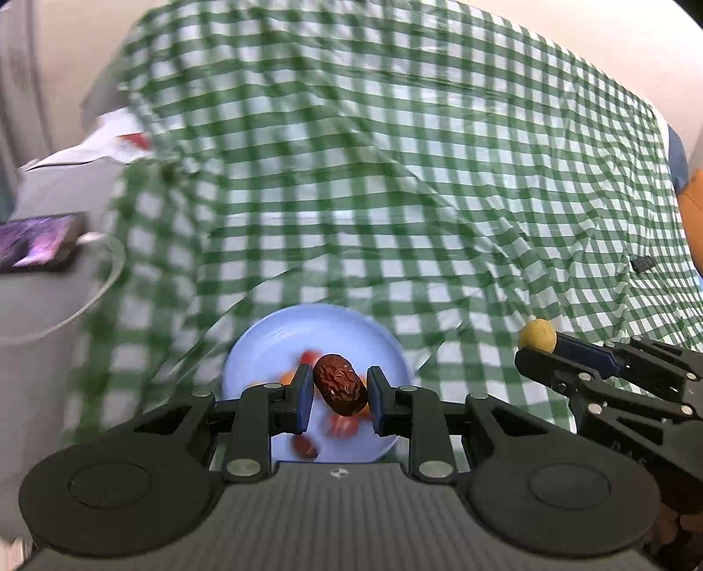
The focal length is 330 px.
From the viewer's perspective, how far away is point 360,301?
0.43m

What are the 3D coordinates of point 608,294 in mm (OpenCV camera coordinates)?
(549, 2, 505)

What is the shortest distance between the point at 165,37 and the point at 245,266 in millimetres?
466

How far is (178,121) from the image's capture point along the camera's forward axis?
48.3 centimetres

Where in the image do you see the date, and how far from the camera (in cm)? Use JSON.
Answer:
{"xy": [341, 388], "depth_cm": 13.3}

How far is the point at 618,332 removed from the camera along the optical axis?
0.43 metres

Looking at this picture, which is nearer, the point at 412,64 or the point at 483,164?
the point at 412,64

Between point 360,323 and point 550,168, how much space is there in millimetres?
606

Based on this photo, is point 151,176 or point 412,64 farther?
point 412,64

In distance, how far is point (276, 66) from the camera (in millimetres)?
471

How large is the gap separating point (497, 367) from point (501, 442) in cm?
36.3

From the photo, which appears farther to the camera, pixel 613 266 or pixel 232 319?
pixel 613 266

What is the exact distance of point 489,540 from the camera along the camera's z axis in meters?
0.04

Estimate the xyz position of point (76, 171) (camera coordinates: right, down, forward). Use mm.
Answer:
(-343, -158, 297)

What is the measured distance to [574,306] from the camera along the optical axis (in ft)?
1.55

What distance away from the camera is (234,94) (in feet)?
1.55

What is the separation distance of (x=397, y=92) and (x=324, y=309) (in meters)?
0.45

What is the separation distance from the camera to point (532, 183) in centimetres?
60.2

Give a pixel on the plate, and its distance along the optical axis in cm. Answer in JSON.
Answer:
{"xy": [268, 338], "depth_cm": 36.3}
